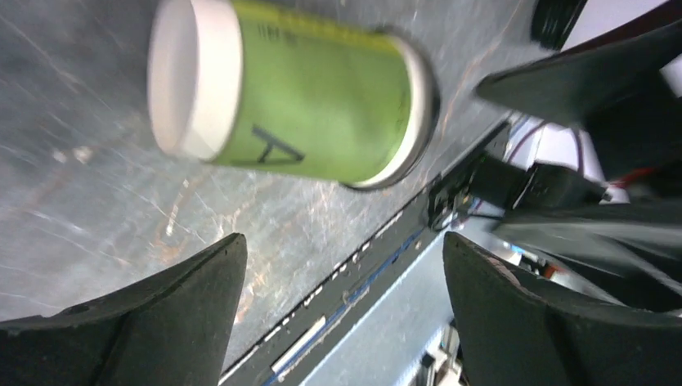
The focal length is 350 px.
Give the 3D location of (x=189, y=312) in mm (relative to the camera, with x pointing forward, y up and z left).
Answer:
(95, -32, 41)

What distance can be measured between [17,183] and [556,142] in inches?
31.21

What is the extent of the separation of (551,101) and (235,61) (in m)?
0.168

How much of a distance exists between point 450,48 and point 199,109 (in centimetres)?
27.6

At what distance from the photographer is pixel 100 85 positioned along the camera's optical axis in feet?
0.474

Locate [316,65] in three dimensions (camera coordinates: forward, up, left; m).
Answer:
(0.134, 0.048, 0.009)

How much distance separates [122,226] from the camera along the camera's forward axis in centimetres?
17.5

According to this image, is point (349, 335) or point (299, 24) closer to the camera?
point (299, 24)

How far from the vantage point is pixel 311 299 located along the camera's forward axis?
33.4cm

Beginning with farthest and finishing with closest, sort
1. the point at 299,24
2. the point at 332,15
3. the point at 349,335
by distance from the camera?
the point at 349,335 → the point at 332,15 → the point at 299,24

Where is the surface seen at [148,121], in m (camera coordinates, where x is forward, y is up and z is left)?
(0.164, 0.033, 0.089)

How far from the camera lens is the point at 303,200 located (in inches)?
10.49

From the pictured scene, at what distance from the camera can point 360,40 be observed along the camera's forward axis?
0.152 metres

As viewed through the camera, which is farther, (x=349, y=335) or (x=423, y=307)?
(x=423, y=307)

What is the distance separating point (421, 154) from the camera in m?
0.189

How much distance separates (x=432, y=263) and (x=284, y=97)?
18.25 inches

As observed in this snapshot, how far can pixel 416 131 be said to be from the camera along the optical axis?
17.1cm

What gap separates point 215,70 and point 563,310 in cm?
11.5

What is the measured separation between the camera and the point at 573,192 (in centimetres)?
38.7

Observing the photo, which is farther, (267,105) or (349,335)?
(349,335)

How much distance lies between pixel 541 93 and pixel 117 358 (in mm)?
212

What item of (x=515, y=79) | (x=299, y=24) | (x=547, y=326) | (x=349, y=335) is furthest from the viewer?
(x=349, y=335)

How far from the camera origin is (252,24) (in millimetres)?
122
